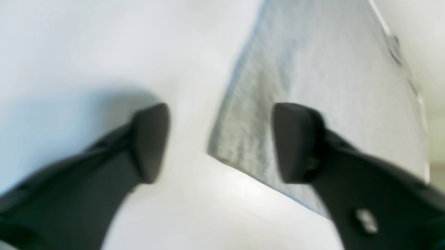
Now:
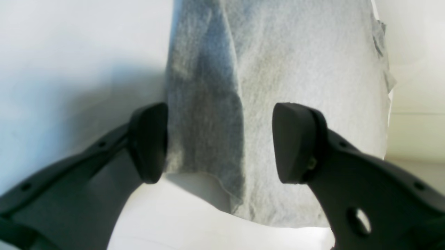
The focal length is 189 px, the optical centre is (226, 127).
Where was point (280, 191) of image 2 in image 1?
hidden
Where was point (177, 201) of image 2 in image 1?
[266, 196]
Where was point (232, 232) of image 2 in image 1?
[304, 221]
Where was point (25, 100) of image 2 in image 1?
[193, 138]
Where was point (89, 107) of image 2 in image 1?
[218, 138]
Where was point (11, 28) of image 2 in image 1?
[184, 103]
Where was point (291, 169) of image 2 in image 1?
on the gripper
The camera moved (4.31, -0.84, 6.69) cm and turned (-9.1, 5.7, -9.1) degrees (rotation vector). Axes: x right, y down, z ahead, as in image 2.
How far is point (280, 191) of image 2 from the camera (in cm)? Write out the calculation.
Match in image 1: hidden, so can't triangulate
Depth: about 18.9 cm
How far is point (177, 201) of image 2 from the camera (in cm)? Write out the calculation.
Match in image 1: (266, 196)
Lens distortion: small
Corrected for the turn = (266, 196) rotated by (9.1, -5.7, 9.1) degrees = (237, 167)
Parallax in x = 237 - 177 = 60 px
Pixels from centre = 237 - 226 = 11 px
Depth = (focal length * move right - pixels from centre * move ahead) / parallax = (189 * 4.31 - 11 * 6.69) / 60 = (814.59 - 73.59) / 60 = 741 / 60 = 12.3 cm
